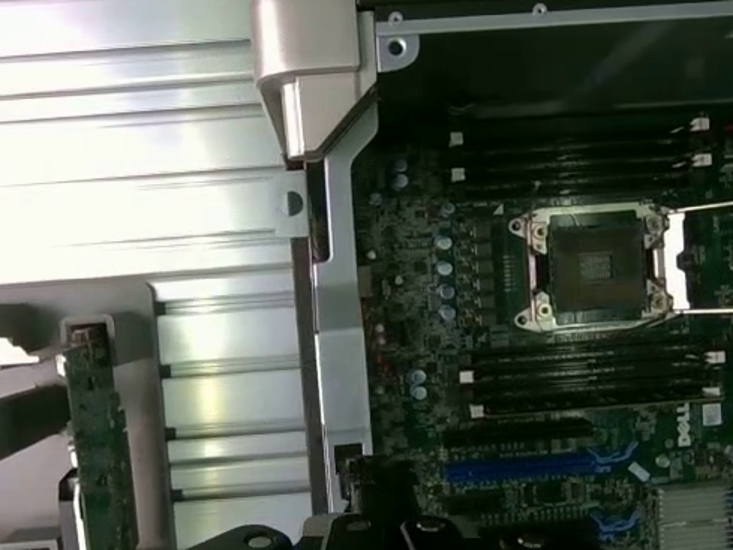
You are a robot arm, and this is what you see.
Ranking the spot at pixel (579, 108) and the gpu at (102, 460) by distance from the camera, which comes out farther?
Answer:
spot at pixel (579, 108)
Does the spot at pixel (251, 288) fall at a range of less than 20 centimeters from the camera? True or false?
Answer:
false
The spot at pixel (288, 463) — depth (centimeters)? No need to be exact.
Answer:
36
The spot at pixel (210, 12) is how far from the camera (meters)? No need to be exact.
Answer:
0.37
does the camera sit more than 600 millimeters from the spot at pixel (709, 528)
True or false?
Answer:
false
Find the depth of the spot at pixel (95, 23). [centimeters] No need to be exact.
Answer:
37
